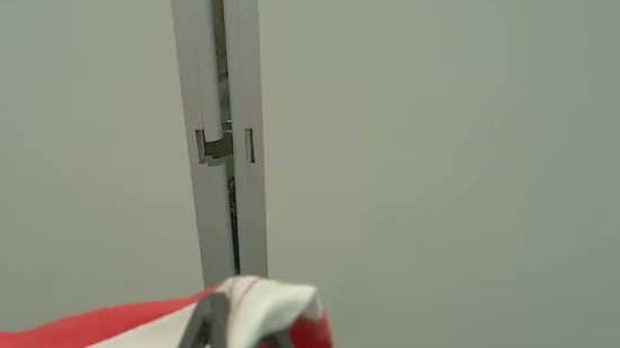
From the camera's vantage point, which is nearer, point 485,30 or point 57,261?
point 485,30

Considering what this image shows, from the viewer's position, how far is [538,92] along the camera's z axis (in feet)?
1.845

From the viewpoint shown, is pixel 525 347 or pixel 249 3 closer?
pixel 249 3

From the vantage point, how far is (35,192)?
0.595 metres

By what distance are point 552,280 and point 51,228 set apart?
0.548 metres

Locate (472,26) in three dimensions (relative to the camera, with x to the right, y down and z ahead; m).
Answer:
(0.140, -0.126, 0.546)

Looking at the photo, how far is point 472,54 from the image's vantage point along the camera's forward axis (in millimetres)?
555

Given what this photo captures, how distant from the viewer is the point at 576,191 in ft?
1.935

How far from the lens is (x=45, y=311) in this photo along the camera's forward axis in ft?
2.101

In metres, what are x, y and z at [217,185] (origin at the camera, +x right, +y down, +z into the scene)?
(-0.098, 0.012, 0.598)

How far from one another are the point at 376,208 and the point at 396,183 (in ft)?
0.107

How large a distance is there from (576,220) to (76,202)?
519 millimetres

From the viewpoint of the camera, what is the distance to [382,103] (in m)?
0.569

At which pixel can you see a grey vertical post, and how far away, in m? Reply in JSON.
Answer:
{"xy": [216, 85], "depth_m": 0.568}

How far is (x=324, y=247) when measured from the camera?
2.019ft

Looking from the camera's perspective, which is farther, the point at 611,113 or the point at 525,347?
the point at 525,347

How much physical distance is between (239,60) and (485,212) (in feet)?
0.944

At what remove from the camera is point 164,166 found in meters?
0.590
